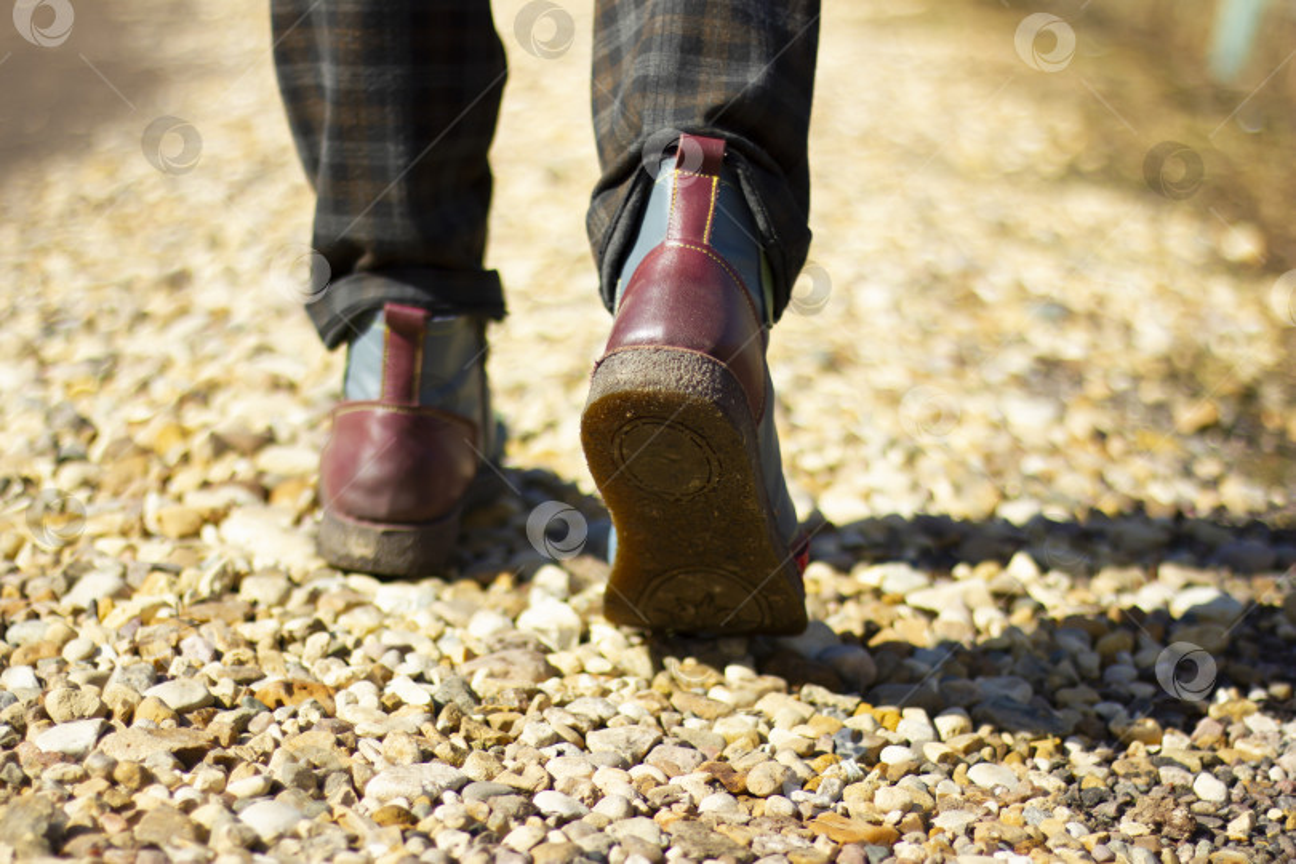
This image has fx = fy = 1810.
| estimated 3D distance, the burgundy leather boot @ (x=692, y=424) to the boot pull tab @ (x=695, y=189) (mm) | 130 |
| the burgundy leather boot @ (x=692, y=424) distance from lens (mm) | 845 |
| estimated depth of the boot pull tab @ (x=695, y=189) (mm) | 900 |
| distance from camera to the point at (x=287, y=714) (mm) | 933 |
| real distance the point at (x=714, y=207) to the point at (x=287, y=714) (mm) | 339 |
